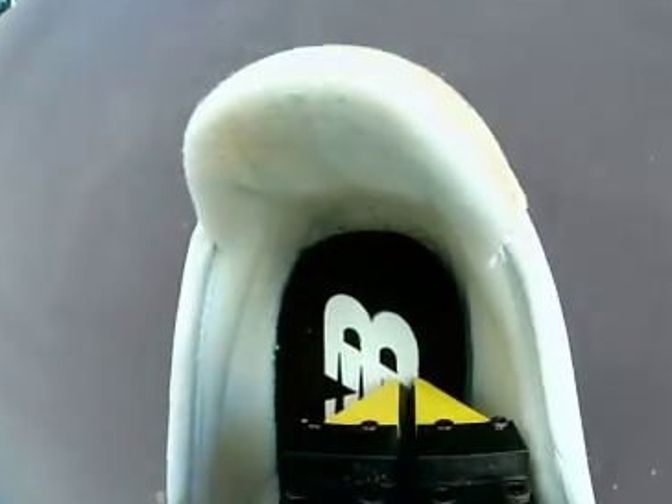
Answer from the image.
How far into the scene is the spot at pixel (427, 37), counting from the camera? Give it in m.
0.184 m

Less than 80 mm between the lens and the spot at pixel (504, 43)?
no

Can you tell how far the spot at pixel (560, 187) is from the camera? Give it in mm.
149 mm

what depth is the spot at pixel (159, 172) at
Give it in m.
0.203 m

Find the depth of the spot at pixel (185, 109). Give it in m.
0.210 m

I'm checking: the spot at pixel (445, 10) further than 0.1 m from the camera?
yes

